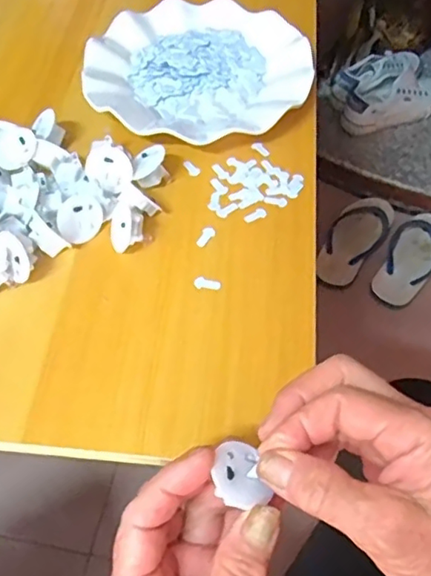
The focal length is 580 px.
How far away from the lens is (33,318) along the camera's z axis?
0.361 meters

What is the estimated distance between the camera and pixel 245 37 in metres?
0.522

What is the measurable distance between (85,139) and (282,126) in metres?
0.154

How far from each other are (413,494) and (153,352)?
171 mm

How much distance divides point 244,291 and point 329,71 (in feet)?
3.497

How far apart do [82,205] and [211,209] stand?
0.089 metres

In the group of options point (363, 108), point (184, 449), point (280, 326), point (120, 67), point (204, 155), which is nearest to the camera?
point (184, 449)

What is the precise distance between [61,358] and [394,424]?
0.197 meters

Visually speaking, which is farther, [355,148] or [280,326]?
[355,148]

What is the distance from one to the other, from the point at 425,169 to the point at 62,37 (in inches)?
32.94

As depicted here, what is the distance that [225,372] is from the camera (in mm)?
340

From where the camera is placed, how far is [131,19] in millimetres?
514

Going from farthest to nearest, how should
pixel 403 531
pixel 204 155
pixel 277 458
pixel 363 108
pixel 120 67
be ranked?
pixel 363 108 > pixel 120 67 > pixel 204 155 > pixel 277 458 > pixel 403 531

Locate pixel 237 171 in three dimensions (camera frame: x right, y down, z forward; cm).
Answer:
(1.7, -8.7, 43.7)

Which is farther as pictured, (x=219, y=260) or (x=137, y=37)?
(x=137, y=37)

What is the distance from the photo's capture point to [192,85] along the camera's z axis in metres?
0.488

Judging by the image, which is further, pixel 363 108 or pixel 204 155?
pixel 363 108

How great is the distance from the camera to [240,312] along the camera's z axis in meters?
0.365

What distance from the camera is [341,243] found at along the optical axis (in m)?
1.098

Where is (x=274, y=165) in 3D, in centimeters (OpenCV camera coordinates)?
(4.5, -9.2, 44.0)

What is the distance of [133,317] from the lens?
1.193 feet

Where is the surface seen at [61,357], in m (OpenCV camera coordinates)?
(-0.092, 0.041, 0.346)

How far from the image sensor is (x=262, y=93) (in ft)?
1.590
